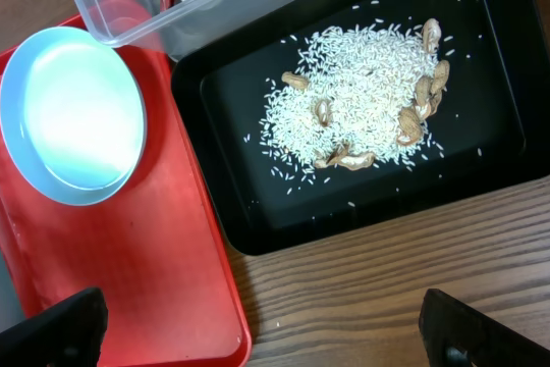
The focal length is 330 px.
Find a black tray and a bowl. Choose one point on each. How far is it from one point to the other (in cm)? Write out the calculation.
Black tray: at (502, 97), depth ≈ 25.9 cm
Bowl: at (72, 112), depth ≈ 36.1 cm
Offset across the image ≈ 39.9 cm
Depth offset = 36.1 - 25.9 = 10.2 cm
Total distance = sqrt(offset across the image^2 + depth offset^2) = sqrt(39.9^2 + 10.2^2) = 41.2 cm
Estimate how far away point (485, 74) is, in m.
0.259
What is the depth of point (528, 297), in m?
0.283
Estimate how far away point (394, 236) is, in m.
0.303
